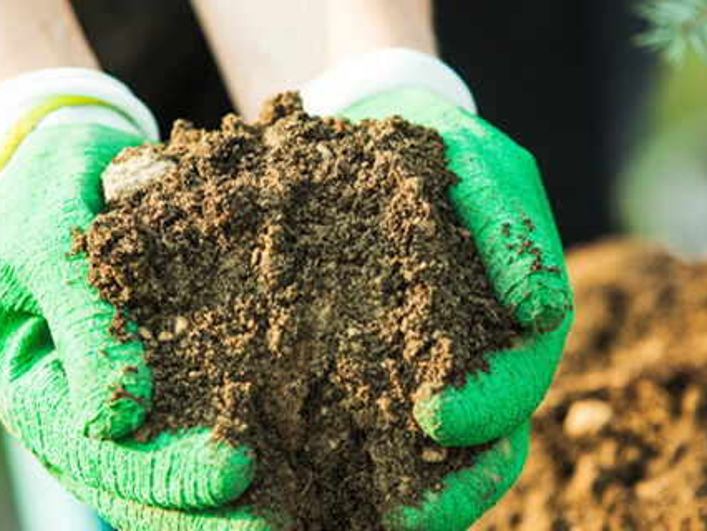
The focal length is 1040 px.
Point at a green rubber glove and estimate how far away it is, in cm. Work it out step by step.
Location: (507, 258)
Endpoints: (460, 108), (520, 423)
Size in the image = √((520 - 460)² + (423 - 108)²) = 321 px
Physical size ≈ 13.3 cm
Depth = focal length · physical size / size in the image = 1040 · 13.3 / 321 = 43.1 cm
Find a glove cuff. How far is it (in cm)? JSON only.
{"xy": [30, 113], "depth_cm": 49.2}
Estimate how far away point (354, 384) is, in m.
0.401
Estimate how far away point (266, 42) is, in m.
0.627
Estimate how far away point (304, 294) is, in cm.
41.0
